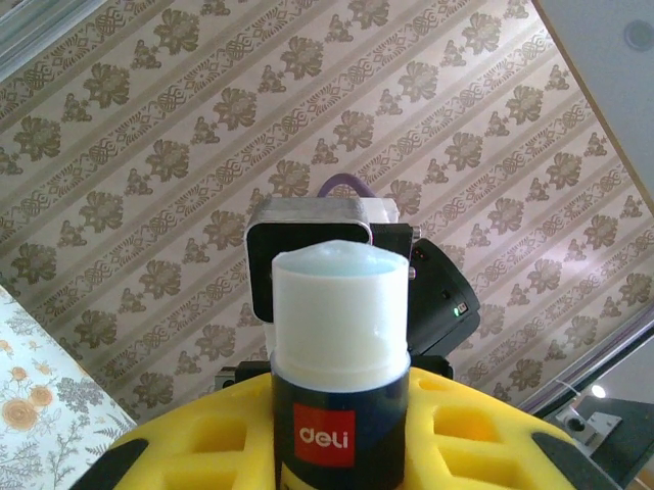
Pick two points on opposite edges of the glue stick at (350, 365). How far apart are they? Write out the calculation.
Physical size ≈ 2.3 cm
Opposite edges: (272, 365), (409, 365)
Size in pixels = 409 − 272 = 137 px
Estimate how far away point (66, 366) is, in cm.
57.5
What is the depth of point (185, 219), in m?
0.65
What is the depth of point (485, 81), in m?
0.68
